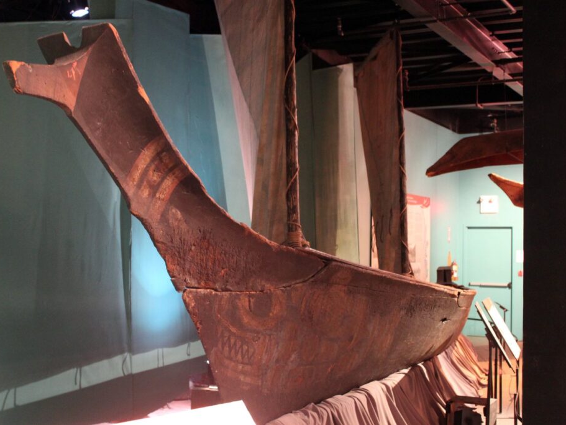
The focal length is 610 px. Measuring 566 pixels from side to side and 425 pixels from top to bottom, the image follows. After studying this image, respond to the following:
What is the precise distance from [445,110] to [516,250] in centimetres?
238

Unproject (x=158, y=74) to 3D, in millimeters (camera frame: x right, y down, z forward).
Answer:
(-930, -1028, 4537)

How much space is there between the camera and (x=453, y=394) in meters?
4.58

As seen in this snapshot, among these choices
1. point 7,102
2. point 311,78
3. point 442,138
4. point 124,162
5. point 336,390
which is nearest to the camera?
point 124,162

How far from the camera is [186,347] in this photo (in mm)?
4892

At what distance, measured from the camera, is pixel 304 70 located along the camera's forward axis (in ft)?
20.6

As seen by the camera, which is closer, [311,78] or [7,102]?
[7,102]

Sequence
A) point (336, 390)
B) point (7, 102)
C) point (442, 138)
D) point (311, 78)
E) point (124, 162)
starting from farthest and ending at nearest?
point (442, 138) > point (311, 78) > point (7, 102) > point (336, 390) > point (124, 162)

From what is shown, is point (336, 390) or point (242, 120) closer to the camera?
point (336, 390)

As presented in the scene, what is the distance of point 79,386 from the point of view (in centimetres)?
403

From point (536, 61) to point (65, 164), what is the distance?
3244mm

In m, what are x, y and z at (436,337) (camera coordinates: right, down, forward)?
(1.09, 0.89, 4.34)

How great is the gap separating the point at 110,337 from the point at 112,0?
7.75ft

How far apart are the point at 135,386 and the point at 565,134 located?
368 cm

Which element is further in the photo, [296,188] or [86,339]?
[86,339]

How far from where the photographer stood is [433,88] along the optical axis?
8.37 meters

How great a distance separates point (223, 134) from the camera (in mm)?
5233

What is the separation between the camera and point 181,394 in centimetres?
486

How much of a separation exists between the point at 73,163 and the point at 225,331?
213 centimetres

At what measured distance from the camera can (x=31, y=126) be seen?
387 cm

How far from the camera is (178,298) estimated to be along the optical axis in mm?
4735

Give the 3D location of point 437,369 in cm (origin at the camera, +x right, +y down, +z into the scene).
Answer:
(117, 119, 463)

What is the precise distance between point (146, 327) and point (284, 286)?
6.90ft
